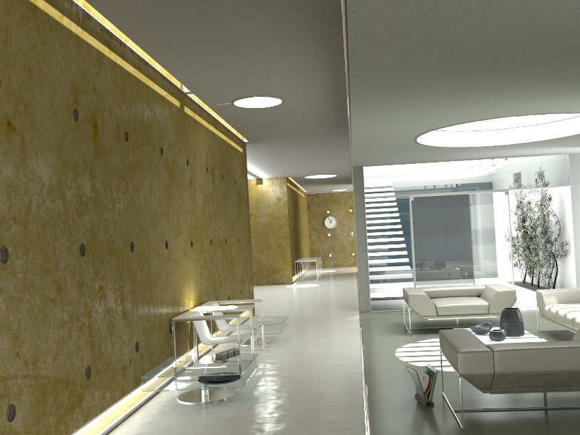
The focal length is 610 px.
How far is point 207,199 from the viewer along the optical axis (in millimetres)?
8396

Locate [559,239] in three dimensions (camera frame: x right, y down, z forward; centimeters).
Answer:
(521, 42, 1161)

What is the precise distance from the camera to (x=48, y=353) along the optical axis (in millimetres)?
3907

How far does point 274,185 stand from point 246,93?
11005 millimetres

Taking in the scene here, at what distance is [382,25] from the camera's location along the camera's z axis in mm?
3635

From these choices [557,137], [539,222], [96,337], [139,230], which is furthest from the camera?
[539,222]

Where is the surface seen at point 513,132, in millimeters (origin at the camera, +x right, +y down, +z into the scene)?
(3383, -1293, 9128)

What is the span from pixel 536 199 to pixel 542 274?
1706 mm

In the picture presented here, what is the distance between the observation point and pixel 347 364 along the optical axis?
6768 millimetres

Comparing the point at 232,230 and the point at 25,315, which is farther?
the point at 232,230

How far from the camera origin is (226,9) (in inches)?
192

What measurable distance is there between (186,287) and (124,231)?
193cm

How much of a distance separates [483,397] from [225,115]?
5.55 m

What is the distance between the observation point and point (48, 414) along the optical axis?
386cm

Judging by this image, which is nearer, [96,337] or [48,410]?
[48,410]

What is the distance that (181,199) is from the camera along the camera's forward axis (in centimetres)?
713

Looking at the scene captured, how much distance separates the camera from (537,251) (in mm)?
12201

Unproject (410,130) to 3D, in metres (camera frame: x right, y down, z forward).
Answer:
(1.49, -1.08, 7.46)

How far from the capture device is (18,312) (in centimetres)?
360

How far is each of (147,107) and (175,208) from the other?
1.26 metres

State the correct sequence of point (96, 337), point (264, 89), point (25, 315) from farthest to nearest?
1. point (264, 89)
2. point (96, 337)
3. point (25, 315)

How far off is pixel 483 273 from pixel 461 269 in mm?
397

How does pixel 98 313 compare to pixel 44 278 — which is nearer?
pixel 44 278
